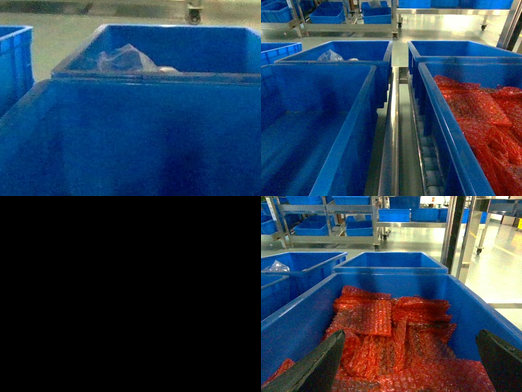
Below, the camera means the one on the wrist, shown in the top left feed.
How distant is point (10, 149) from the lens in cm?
34.2

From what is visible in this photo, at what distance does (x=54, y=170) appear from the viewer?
46.8cm

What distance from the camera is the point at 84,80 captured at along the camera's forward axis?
47.6 cm

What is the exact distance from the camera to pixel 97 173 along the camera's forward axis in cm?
50.2

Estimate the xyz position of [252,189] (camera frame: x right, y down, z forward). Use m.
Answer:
(0.155, 0.116, 0.489)

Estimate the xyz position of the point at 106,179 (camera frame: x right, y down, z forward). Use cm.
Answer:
(-3.0, 10.4, 50.4)

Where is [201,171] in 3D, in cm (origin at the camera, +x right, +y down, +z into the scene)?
(8.9, 9.3, 49.2)

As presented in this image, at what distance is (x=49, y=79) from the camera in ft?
1.562

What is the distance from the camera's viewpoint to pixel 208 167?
1.604ft

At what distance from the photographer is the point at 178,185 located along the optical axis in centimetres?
49.8

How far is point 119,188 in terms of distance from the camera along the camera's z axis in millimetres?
506

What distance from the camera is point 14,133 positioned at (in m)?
0.355
